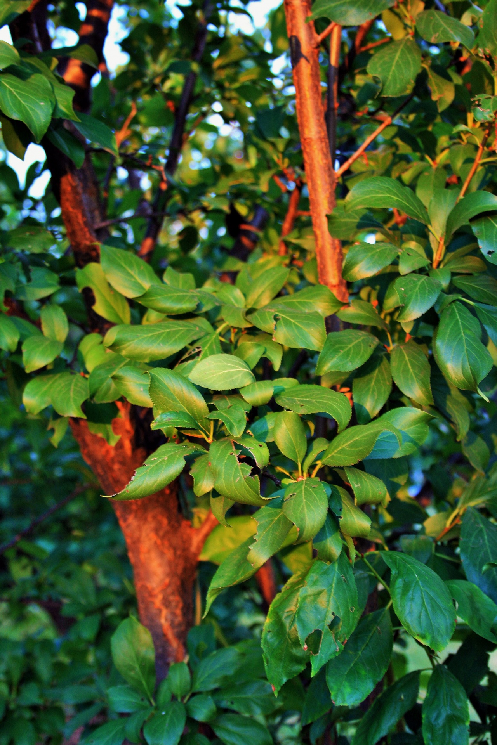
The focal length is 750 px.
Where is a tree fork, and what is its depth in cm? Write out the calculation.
Location: (149, 538)
Endpoints: (120, 404), (185, 652)
Size in the image = √((185 - 120)² + (652 - 404)²) = 256 px
Physical size ≈ 26.3 cm
Distance from the camera = focal length · physical size / size in the image = 750 · 26.3 / 256 = 77.1 cm
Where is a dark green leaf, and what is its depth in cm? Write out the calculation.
Location: (151, 339)
Endpoints: (103, 343), (203, 333)
Size in the image = √((203 - 103)² + (343 - 333)²) = 100 px
Physical size ≈ 7.7 cm
Distance from the camera = focal length · physical size / size in the image = 750 · 7.7 / 100 = 57.8 cm
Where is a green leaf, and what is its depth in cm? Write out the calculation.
Location: (284, 635)
Endpoints: (276, 692), (290, 577)
Size in the image = √((290 - 276)² + (692 - 577)²) = 116 px
Physical size ≈ 7.8 cm
Distance from the camera = focal length · physical size / size in the image = 750 · 7.8 / 116 = 50.4 cm
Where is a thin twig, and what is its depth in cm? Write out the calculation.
Location: (371, 139)
Endpoints: (336, 177), (414, 94)
Size in the image = √((414 - 336)² + (177 - 94)²) = 114 px
Physical size ≈ 10.2 cm
Distance from the camera = focal length · physical size / size in the image = 750 · 10.2 / 114 = 67.1 cm
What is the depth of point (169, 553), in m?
0.777
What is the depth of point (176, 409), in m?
0.517
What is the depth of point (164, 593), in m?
0.776
